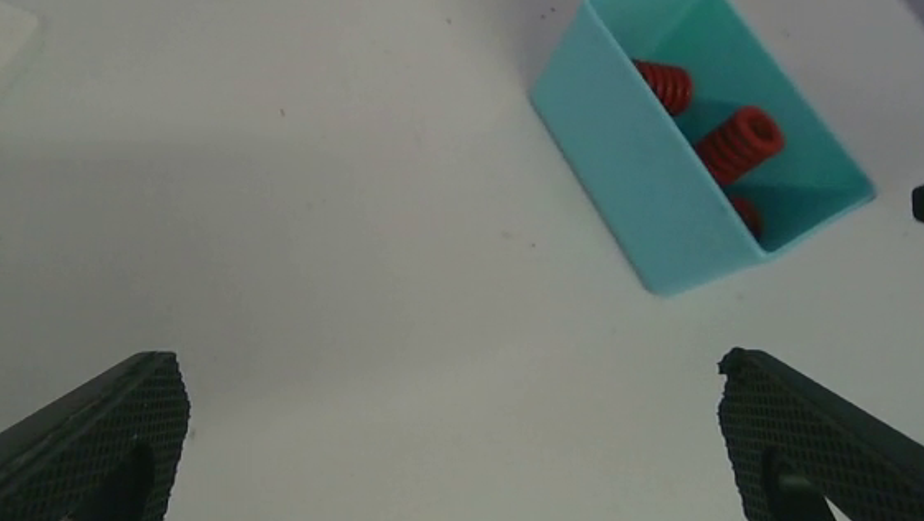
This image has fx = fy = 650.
* **the large red spring near (750, 137) lateral offset from jaws:** 149 millimetres to the right
* **axial distance tip to the large red spring near (750, 137):** 217 millimetres
